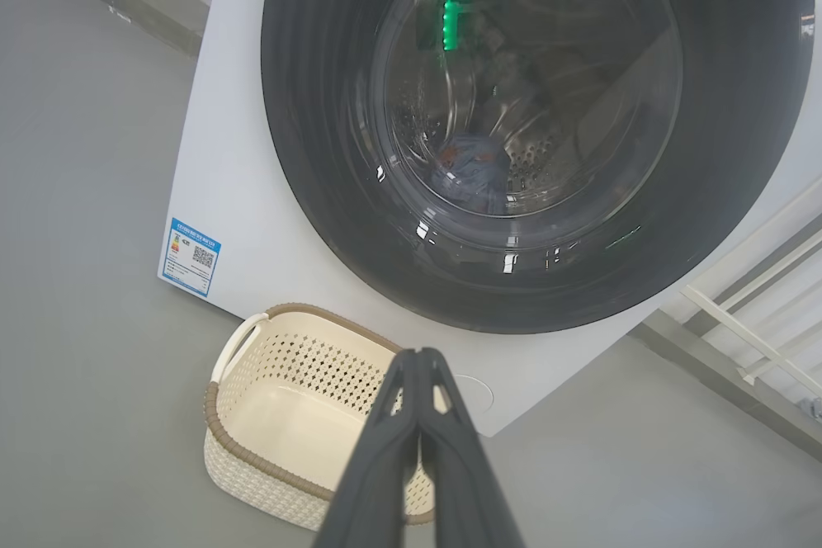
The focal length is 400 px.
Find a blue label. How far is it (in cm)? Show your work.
Pixel: (190, 256)
Endpoints: (165, 251), (214, 265)
Apparent size = √((214 − 165)² + (265 − 251)²) = 51 px
Real size ≈ 7.1 cm
Depth = focal length × real size / apparent size = 400 × 7.1 / 51 = 55.7 cm
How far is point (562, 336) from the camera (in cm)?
54.1
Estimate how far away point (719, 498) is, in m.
0.963
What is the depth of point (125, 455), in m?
0.414
